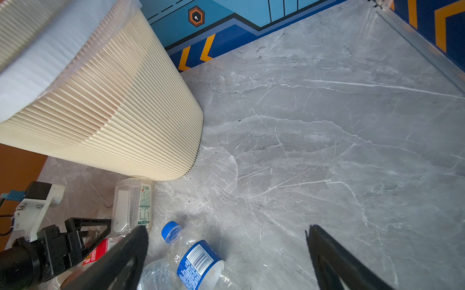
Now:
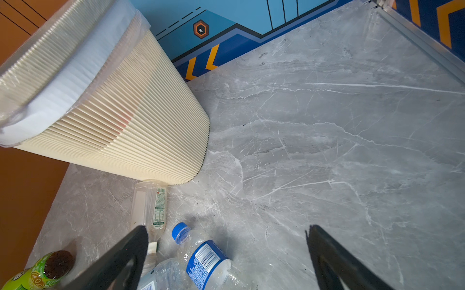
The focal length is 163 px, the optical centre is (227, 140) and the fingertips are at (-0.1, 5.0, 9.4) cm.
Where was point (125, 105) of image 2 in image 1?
[111, 93]
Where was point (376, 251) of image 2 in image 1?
[372, 253]
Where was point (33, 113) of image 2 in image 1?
out of view
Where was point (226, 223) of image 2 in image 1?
[220, 222]
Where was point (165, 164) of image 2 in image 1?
[154, 159]
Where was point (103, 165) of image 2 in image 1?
[85, 159]
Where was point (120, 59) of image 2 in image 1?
[105, 39]
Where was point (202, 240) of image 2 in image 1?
[193, 239]
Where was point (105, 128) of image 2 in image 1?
[87, 117]
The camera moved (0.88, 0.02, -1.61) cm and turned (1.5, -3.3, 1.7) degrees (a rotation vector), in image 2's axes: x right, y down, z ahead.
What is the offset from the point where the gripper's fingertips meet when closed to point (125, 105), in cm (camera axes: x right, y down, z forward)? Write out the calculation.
Same point in image 1: (111, 93)
Lens distortion: small
Without the rotation = (111, 93) rotated by (-1.5, 3.3, -1.7) degrees = (124, 102)
Disparity in y = 102 - 105 = -3 px, too small to triangulate
Depth by eye: about 21.3 cm
Right of the camera: about -13.2 cm
Down from the camera: about -4.3 cm
From the fingertips = (right, down, depth) - fingertips = (-13.2, -4.3, 21.3) - (-0.1, 5.0, 9.4) = (-13.1, -9.3, 11.9) cm
Would the fingertips close on that exact spot? no
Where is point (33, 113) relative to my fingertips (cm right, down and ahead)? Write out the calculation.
Same point in image 1: out of view, so can't triangulate
Depth by eye: about 15.6 cm
Right of the camera = (x - centre x) * depth / focal length = (33 - 227) * 15.6 / 163 = -18.6 cm
Down from the camera = (y - centre y) * depth / focal length = (113 - 140) * 15.6 / 163 = -2.6 cm
From the fingertips = (right, down, depth) - fingertips = (-18.6, -2.6, 15.6) - (-0.1, 5.0, 9.4) = (-18.5, -7.6, 6.2) cm
Would the fingertips close on that exact spot? no
